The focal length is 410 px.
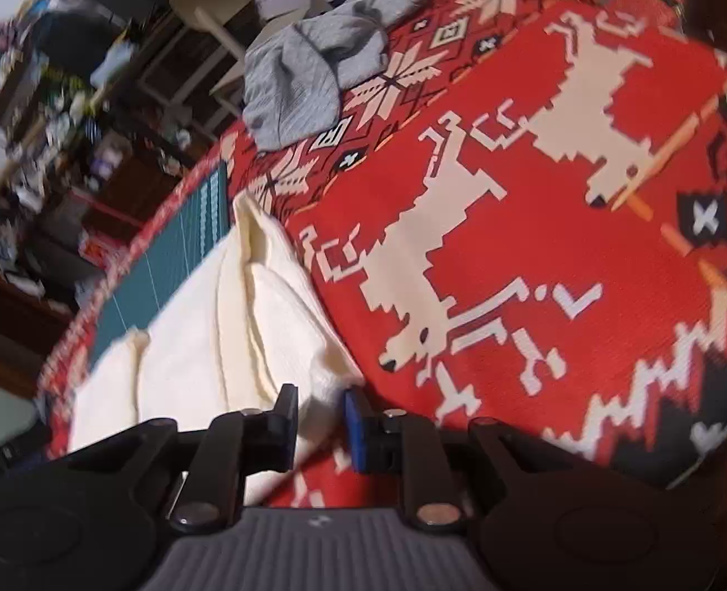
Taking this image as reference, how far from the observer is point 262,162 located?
1.177 ft

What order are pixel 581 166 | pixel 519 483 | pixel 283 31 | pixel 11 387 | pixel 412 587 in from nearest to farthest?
pixel 412 587 → pixel 519 483 → pixel 581 166 → pixel 283 31 → pixel 11 387

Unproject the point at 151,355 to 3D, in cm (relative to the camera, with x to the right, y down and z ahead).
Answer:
(-16.0, 4.7, 28.2)

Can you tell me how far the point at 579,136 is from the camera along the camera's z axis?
159 millimetres

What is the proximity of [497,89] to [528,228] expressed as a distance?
103 mm

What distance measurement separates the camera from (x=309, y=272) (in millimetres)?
235

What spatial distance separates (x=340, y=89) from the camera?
0.321 meters

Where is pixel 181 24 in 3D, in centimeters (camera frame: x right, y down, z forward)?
(-75.9, -119.1, 138.1)

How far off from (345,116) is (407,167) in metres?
0.110

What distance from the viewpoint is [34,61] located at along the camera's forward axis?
1.259 m

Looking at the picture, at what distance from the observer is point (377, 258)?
20.6cm

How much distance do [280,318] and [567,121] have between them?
0.178 meters

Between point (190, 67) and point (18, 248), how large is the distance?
137.9cm

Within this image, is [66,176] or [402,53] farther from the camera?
[66,176]

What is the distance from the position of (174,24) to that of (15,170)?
1185 mm

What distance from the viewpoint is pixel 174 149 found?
1.489 meters

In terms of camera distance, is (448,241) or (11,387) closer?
(448,241)

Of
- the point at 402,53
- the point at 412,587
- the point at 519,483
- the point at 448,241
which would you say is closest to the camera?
the point at 412,587

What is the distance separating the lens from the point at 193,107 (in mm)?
1663

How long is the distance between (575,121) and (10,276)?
2.367m

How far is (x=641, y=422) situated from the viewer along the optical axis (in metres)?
0.100

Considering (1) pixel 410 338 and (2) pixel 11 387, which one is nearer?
(1) pixel 410 338

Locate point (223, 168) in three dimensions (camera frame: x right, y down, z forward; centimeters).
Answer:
(-15.6, -14.3, 43.0)
